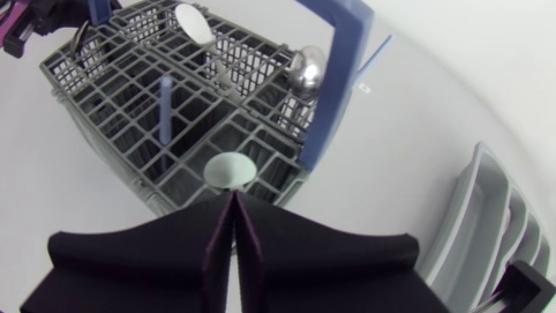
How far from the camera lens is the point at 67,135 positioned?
0.237 m

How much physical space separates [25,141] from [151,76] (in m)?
0.247

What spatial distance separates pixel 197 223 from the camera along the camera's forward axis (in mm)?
64

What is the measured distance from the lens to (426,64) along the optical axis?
47.4 centimetres

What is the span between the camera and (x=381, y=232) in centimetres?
26.6

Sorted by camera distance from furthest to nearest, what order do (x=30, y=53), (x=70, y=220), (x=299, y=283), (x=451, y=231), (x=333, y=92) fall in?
(x=30, y=53) → (x=451, y=231) → (x=70, y=220) → (x=333, y=92) → (x=299, y=283)

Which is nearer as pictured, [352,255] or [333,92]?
[352,255]

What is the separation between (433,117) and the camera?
385 mm

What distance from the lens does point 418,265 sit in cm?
25.2

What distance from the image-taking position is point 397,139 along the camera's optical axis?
13.39 inches

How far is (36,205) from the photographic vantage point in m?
0.189

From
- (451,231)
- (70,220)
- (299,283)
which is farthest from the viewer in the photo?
(451,231)

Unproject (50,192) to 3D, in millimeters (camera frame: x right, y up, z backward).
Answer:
(-239, -47, -201)

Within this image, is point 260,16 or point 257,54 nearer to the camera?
point 257,54

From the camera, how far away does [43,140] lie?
224 millimetres

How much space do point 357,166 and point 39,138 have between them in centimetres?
39.3

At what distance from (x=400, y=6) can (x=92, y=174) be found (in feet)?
2.122

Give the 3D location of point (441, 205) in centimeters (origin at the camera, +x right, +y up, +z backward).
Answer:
(22.1, -7.0, -30.0)

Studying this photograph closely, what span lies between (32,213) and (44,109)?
15.1 centimetres

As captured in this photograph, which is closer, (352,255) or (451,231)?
(352,255)

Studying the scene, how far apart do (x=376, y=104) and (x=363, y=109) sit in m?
0.029

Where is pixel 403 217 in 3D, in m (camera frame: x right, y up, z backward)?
(0.149, -0.074, -0.281)

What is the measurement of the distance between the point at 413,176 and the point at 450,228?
0.097 m
